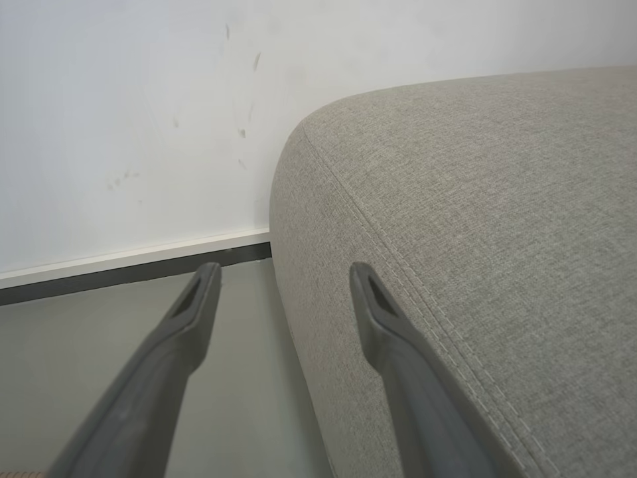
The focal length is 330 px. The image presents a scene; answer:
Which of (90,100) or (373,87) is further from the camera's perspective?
(373,87)

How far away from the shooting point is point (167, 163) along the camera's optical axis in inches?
17.95

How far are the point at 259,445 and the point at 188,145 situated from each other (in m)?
0.410

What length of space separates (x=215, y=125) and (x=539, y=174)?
391mm

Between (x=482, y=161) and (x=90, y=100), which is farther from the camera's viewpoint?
(x=90, y=100)

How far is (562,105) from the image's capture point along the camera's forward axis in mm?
258

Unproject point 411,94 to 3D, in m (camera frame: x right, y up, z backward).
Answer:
(0.084, 0.131, -0.305)

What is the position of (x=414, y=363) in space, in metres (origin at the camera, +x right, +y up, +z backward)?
(0.021, -0.027, -0.070)

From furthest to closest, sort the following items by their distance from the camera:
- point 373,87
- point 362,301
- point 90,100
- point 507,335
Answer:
point 373,87, point 90,100, point 507,335, point 362,301

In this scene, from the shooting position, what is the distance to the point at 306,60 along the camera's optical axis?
0.434 metres

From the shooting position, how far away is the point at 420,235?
0.574ft

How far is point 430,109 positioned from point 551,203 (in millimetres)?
136

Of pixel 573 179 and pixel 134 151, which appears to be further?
pixel 134 151

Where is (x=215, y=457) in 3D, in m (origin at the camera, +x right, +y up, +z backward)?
(-0.123, -0.263, -0.355)

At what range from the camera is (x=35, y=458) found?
13.17 inches

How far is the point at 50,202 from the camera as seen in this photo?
43.4cm

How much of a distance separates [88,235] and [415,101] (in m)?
0.497

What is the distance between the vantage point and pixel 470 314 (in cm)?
14.0

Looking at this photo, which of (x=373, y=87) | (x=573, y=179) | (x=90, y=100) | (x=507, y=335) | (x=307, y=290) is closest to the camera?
(x=507, y=335)

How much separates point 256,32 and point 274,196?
0.210 m

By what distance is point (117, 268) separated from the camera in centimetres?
52.6

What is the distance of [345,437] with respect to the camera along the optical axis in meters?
0.188

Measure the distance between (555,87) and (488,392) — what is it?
29.2cm
